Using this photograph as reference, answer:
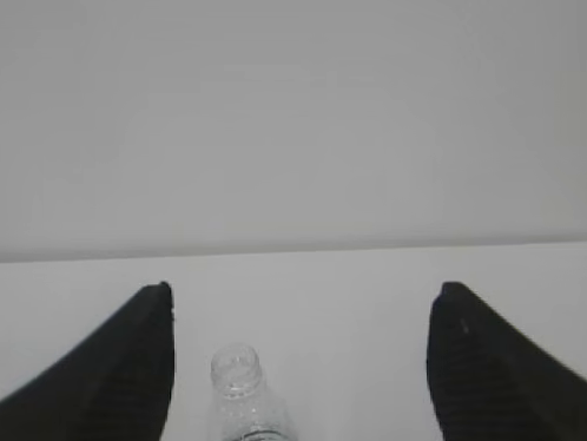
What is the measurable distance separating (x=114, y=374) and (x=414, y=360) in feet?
1.547

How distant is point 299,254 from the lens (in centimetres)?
68.3

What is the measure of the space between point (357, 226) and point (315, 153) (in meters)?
0.113

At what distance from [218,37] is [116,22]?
0.312ft

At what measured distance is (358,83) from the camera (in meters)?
0.551

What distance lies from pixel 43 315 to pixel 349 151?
0.395m

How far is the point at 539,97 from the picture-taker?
0.546 meters

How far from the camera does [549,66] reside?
0.524m

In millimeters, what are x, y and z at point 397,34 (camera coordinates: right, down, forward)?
(95, -169, 516)

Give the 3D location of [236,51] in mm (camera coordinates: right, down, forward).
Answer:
(-54, -160, 539)

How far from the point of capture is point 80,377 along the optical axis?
0.085m

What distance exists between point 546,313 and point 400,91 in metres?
0.249

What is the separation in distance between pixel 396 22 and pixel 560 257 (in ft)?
0.980

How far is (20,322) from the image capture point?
673mm

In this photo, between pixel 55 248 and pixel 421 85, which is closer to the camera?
pixel 421 85

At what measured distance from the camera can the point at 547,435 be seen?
0.070 m

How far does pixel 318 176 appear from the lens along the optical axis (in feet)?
2.069

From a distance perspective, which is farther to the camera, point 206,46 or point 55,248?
point 55,248

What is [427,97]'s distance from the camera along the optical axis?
0.556m

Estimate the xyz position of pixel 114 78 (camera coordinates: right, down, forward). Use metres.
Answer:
(-0.177, -0.141, 0.569)
